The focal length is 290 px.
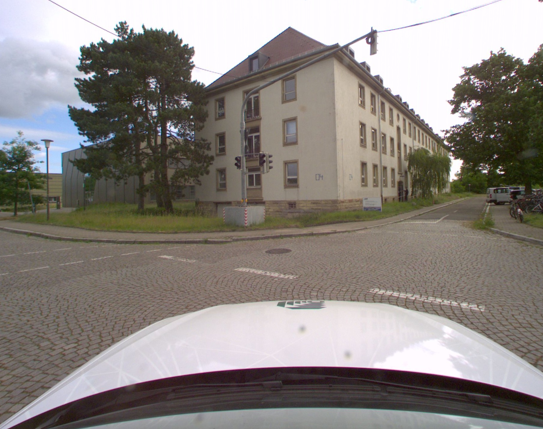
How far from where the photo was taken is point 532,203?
49.1 feet

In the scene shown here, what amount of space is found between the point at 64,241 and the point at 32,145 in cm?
2128

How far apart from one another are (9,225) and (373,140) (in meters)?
29.2

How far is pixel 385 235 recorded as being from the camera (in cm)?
1032

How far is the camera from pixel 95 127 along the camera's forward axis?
2225 cm

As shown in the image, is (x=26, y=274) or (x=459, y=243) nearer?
(x=26, y=274)

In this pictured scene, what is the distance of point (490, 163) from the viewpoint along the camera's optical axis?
21.7 metres

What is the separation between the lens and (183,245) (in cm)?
1038

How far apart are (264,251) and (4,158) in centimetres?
3021

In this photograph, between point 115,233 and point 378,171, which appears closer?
point 115,233

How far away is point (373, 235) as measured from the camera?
10.3 meters

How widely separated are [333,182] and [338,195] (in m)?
1.05

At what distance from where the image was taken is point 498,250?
7145 millimetres

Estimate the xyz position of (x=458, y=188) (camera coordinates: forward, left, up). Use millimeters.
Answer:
(70128, -48001, 6592)

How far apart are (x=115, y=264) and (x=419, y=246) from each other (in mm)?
7761

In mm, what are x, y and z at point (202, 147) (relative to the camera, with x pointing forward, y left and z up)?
(26357, 6112, 6002)

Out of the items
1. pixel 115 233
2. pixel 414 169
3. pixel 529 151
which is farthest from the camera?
pixel 414 169

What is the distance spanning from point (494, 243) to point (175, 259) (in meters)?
8.88

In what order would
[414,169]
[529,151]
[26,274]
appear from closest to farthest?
[26,274]
[529,151]
[414,169]

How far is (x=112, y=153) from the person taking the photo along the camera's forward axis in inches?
952

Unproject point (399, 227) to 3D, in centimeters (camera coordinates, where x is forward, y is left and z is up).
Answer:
(1255, -573, -57)

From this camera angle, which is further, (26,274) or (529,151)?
(529,151)

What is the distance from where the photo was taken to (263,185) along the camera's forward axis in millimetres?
25483
